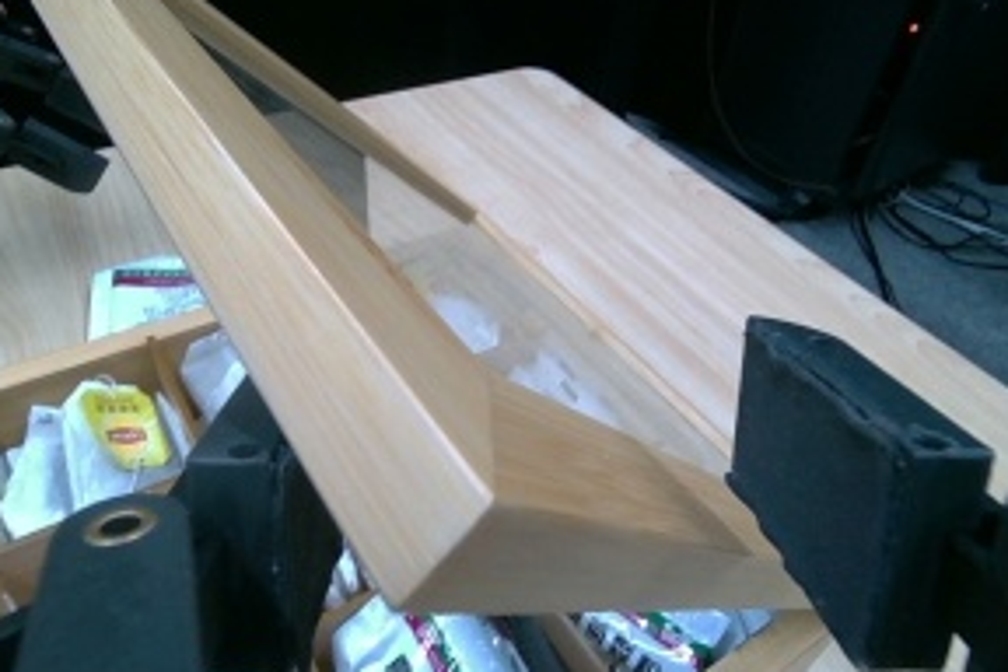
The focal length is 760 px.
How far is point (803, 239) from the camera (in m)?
1.665
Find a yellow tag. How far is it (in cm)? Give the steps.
Pixel: (120, 411)
Edges: (94, 436), (154, 417)
Span in pixels = √((154 − 94)² + (436 − 417)²) = 63 px
Actual span ≈ 2.1 cm
Depth = focal length × actual span / span in pixels = 760 × 2.1 / 63 = 25.3 cm
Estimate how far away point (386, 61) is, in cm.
135.3
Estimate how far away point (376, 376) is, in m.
0.063
